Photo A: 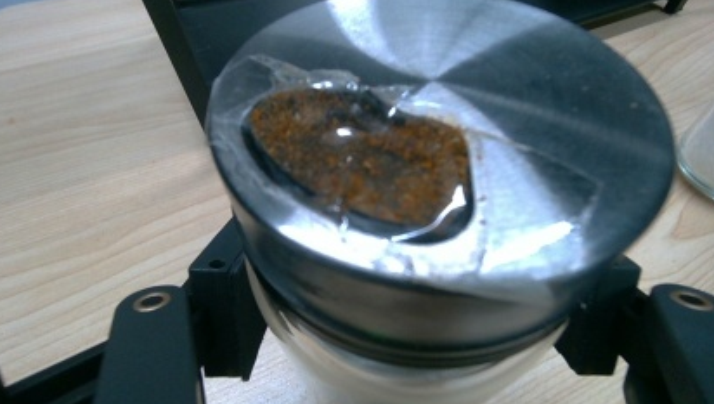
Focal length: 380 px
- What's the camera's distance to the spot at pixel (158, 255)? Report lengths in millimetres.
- approximately 191 millimetres
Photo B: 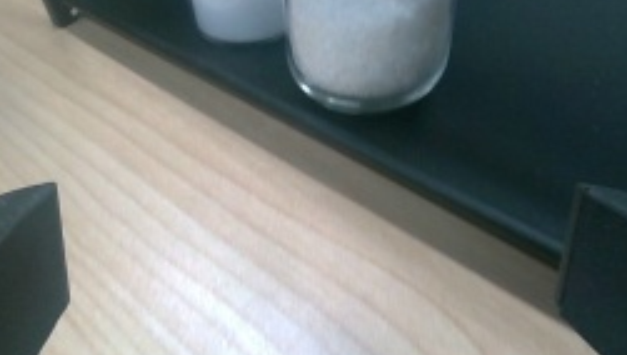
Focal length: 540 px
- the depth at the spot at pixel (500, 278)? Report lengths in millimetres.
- approximately 160 millimetres
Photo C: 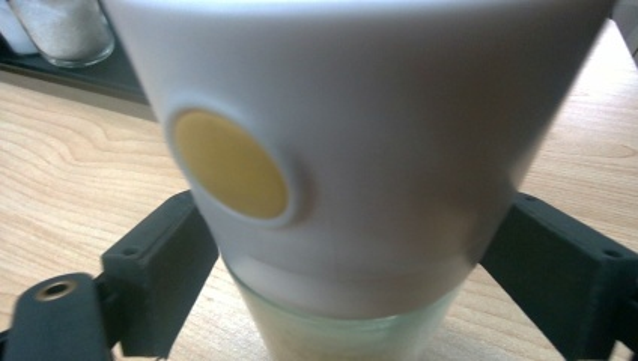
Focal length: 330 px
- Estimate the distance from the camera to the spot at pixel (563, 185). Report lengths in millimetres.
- approximately 155 millimetres
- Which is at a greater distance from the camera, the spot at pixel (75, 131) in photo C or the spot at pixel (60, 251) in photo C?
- the spot at pixel (75, 131) in photo C
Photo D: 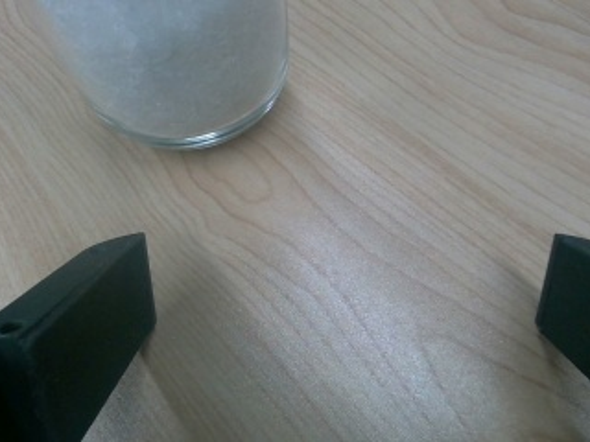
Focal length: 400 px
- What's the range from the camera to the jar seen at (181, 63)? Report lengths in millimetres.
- approximately 117 millimetres
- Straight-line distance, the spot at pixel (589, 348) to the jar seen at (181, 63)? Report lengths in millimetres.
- approximately 123 millimetres
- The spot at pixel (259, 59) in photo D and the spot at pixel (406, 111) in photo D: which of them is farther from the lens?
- the spot at pixel (406, 111) in photo D
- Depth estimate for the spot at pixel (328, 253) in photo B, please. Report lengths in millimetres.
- approximately 170 millimetres
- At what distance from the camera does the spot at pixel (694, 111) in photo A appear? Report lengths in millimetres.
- approximately 253 millimetres
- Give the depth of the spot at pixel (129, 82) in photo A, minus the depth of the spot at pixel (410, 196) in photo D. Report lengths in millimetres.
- 147 millimetres
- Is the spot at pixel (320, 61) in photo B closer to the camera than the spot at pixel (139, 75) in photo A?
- yes
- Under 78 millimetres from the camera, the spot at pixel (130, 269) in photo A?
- no
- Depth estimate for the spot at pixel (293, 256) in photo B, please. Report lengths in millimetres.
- approximately 169 millimetres
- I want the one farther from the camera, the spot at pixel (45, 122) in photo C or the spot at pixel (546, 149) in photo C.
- the spot at pixel (45, 122) in photo C
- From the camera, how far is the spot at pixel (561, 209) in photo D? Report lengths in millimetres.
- approximately 142 millimetres
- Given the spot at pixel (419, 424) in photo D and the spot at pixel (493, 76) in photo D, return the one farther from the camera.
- the spot at pixel (493, 76) in photo D
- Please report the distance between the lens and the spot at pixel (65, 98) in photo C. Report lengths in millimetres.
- approximately 248 millimetres
